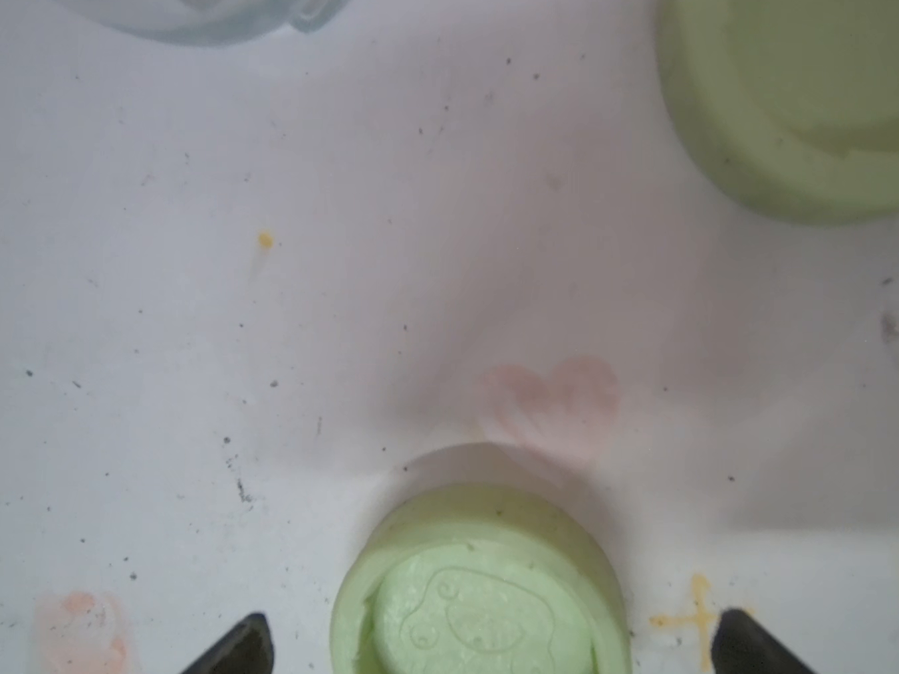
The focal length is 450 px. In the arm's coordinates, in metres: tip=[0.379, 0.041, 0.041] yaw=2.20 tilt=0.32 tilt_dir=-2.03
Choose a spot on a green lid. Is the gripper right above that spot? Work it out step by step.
Green lid: pixel (479, 631)
Where the gripper would land: (507, 571)
Offset right in the image ≈ -0.008 m
Offset up in the image ≈ -0.020 m
Image right, in the arm's axes = (cos(yaw), sin(yaw)) = (cos(2.20), sin(2.20)) = (-0.589, 0.808)
Image up, in the arm's axes = (-sin(yaw), cos(yaw)) = (-0.808, -0.589)
Move = offset right × image right + offset up × image up = -0.008 × (-0.589, 0.808) + (-0.020) × (-0.808, -0.589) = (0.021, 0.005) m
Goal = tip + move = (0.379, 0.041) + (0.021, 0.005) = (0.400, 0.046) m
Distance to move = √(0.021² + 0.005²) = 0.022 m
Lined up (within 0.02 m)? 0.022 ≥ 0.02, so no
